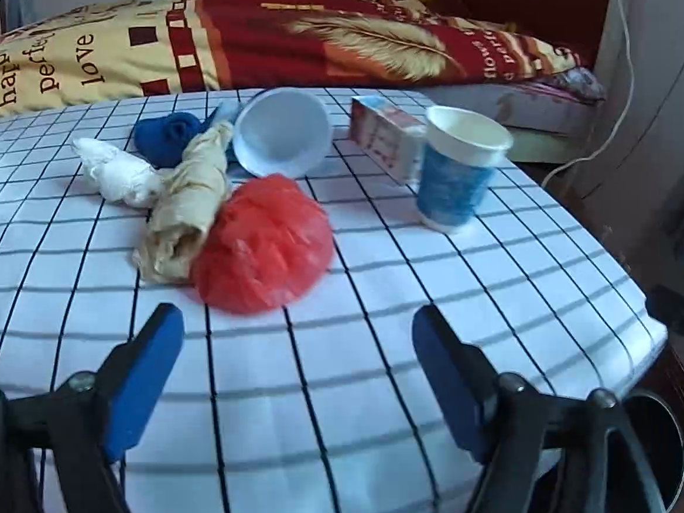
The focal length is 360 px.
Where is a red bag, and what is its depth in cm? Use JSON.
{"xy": [267, 250], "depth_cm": 19.1}
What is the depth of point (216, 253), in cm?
19.5
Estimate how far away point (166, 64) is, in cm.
50.2
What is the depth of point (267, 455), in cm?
13.4
